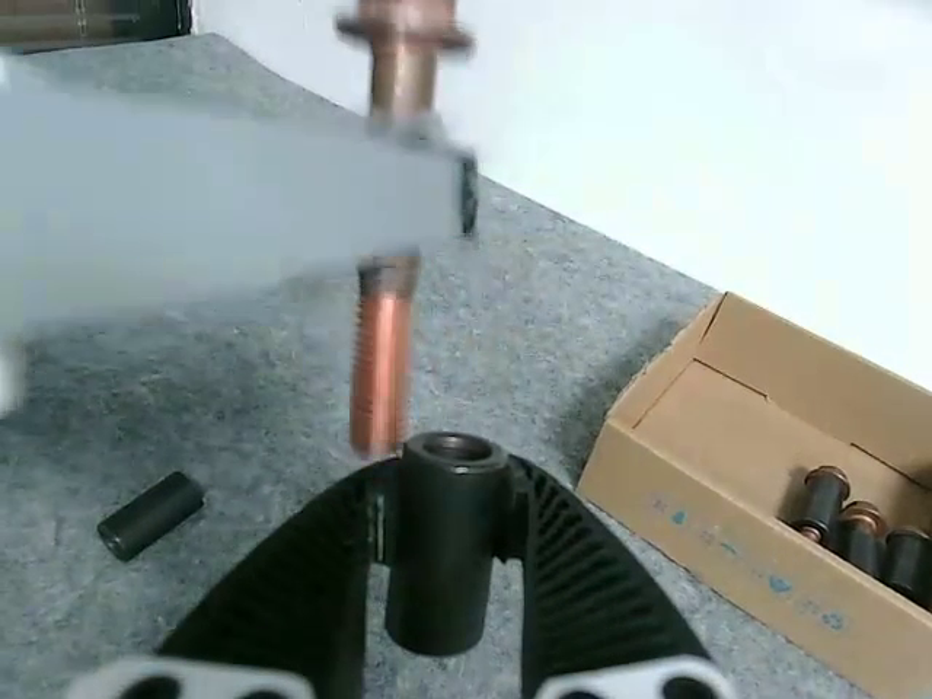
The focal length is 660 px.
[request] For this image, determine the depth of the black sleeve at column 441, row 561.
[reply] Approximately 117 mm.
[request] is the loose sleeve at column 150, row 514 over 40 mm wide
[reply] No.
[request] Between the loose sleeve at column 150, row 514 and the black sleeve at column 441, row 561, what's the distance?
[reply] Approximately 174 mm.
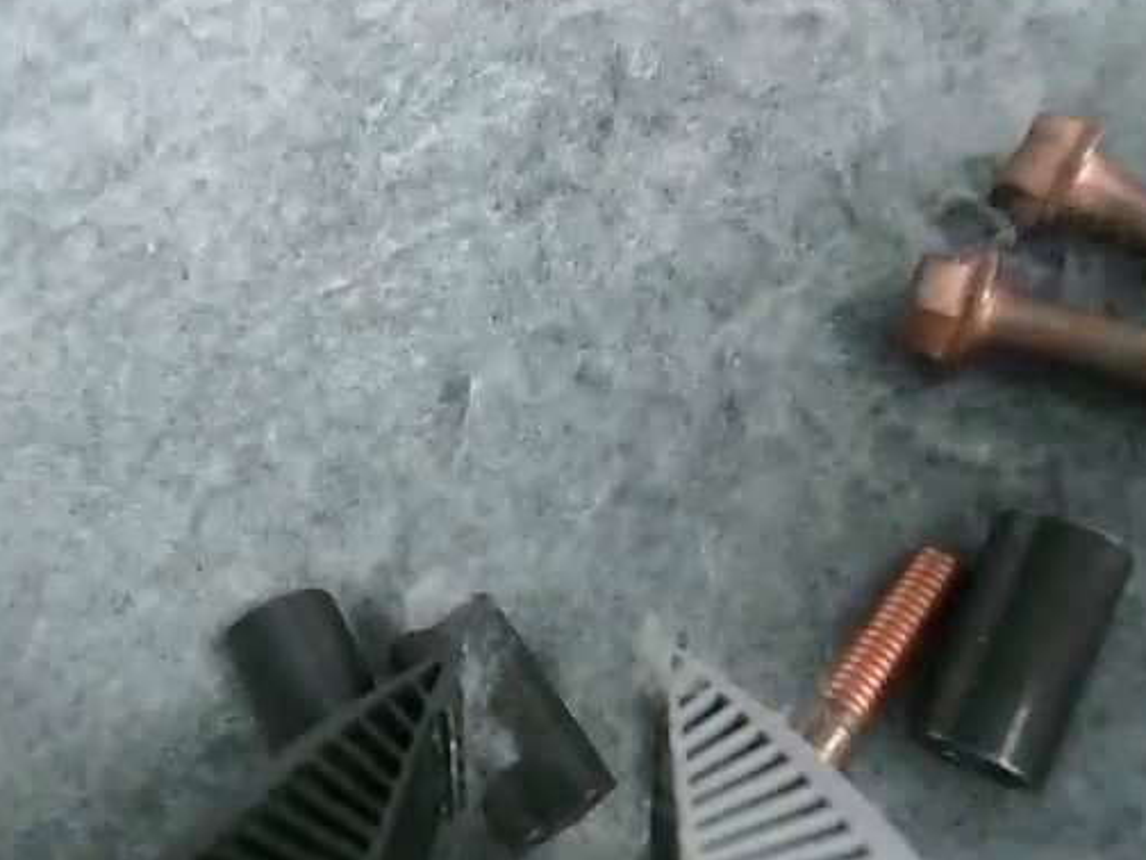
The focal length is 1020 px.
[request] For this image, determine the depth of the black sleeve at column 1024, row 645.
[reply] Approximately 130 mm.
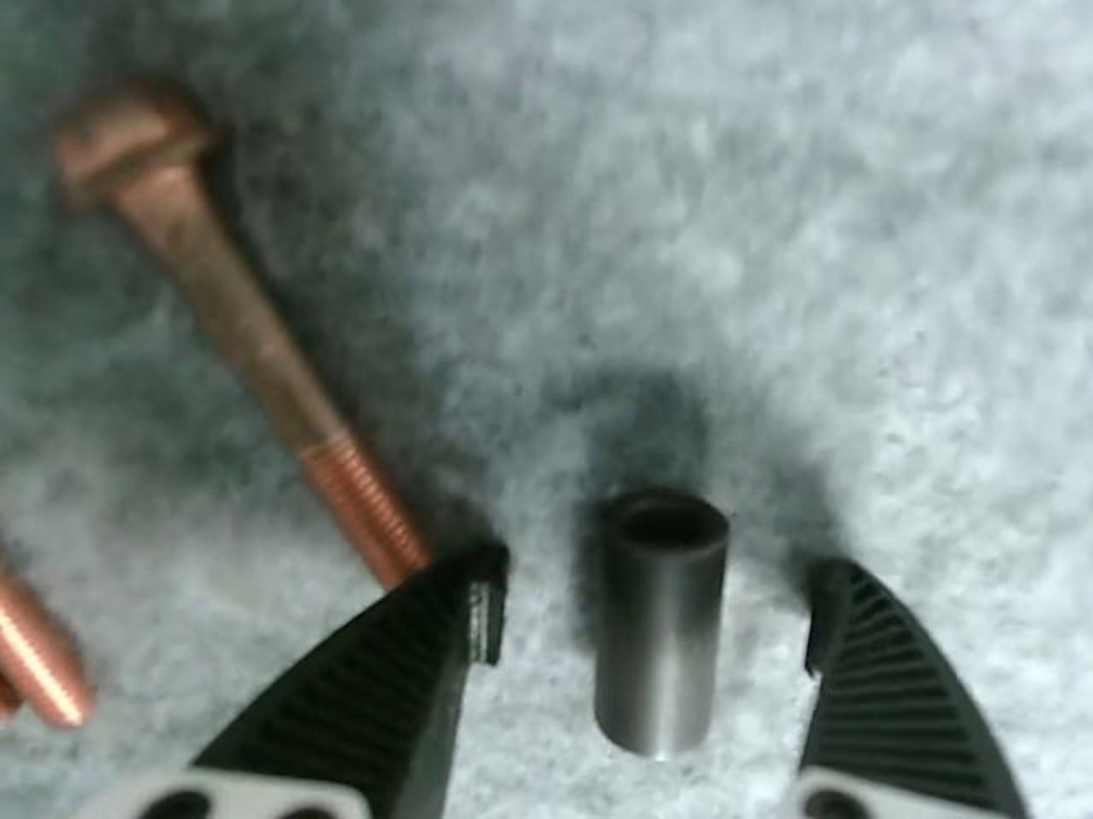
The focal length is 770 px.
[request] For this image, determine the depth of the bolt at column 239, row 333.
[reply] Approximately 103 mm.
